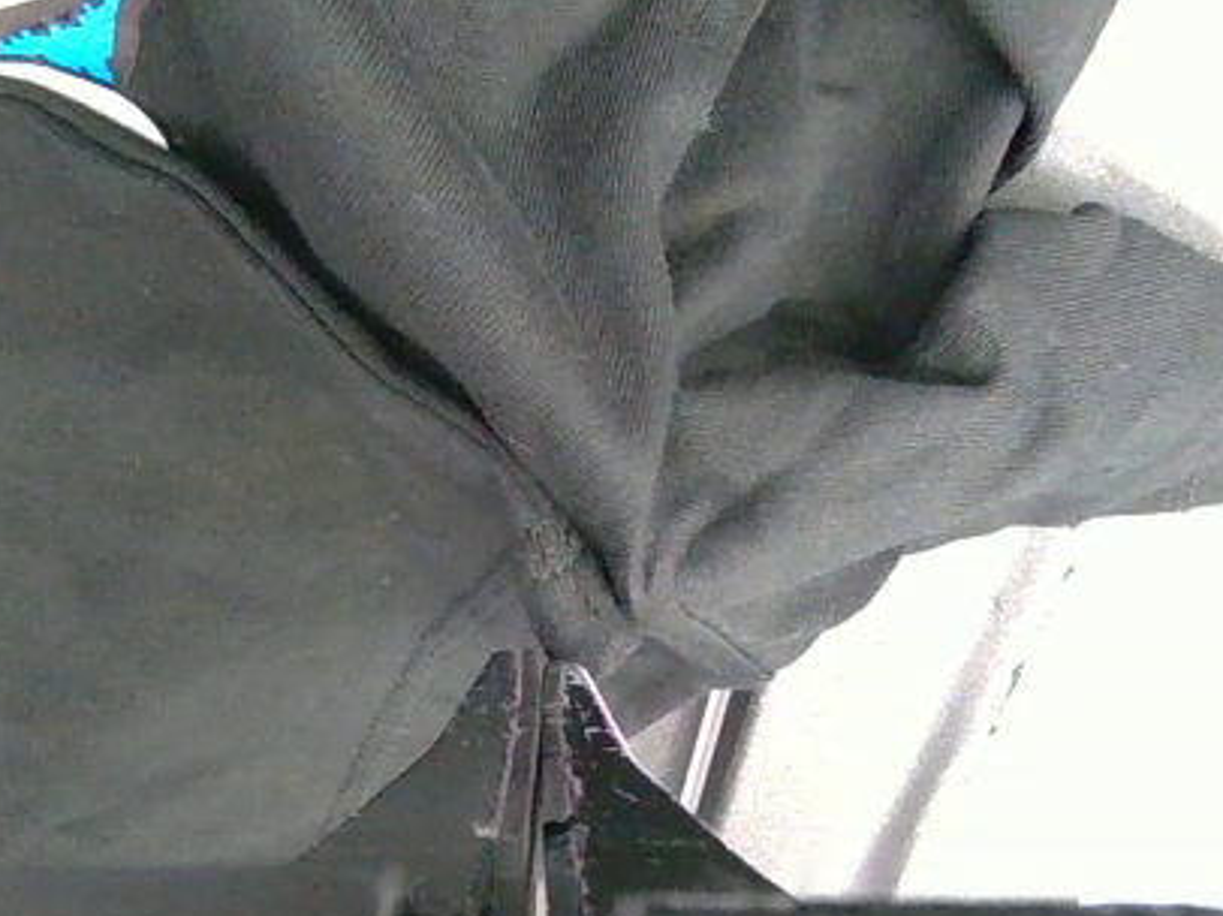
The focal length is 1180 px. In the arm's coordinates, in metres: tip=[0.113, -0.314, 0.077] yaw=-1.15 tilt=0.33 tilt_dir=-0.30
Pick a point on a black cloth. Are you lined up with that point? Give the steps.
Black cloth: at (82, 492)
Going straight down, the gripper lands at: (480, 478)
Gap right in the image ≈ -0.063 m
Gap up in the image ≈ -0.004 m
Image right, in the arm's axes = (cos(yaw), sin(yaw)) = (cos(-1.15), sin(-1.15)) = (0.408, -0.913)
Image up, in the arm's axes = (-sin(yaw), cos(yaw)) = (0.913, 0.408)
Move = gap right × image right + gap up × image up = -0.063 × (0.408, -0.913) + (-0.004) × (0.913, 0.408) = (-0.029, 0.056) m
Goal = tip + move = (0.113, -0.314) + (-0.029, 0.056) = (0.084, -0.258) m
Length of the move = √((-0.029)² + 0.056²) = 0.063 m
Lined up (within 0.02 m)? 0.063 ≥ 0.02, so no
